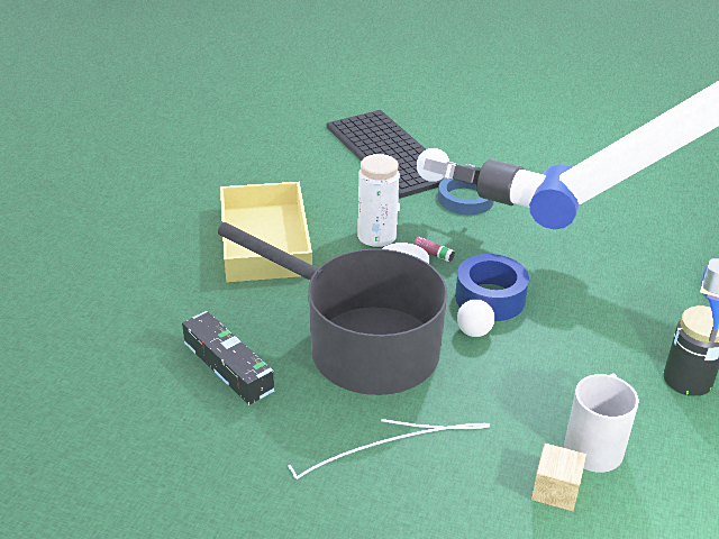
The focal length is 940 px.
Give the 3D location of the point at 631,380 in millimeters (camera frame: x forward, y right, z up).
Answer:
(1375, 398, -162)

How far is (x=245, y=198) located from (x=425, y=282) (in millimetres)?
441

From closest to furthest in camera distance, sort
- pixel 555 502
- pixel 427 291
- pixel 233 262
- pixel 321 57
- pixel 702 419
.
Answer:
1. pixel 555 502
2. pixel 702 419
3. pixel 427 291
4. pixel 233 262
5. pixel 321 57

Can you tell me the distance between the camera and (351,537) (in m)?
1.15

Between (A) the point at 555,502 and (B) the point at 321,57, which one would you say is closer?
(A) the point at 555,502

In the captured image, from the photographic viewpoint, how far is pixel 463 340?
4.717 feet

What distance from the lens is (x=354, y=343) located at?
128.6 centimetres

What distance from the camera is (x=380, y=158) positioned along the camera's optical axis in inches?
61.66

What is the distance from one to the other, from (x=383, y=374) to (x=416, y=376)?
0.06m

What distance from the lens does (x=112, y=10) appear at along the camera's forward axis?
2.43 m

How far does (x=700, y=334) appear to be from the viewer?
128.1 cm

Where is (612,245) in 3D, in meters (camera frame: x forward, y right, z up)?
(1.642, 0.442, 0.042)

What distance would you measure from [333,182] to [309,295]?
1.632 feet

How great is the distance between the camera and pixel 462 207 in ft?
5.58

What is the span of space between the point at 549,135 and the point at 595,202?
255 millimetres

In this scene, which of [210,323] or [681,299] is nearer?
[210,323]

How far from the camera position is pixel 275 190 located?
1.70 m
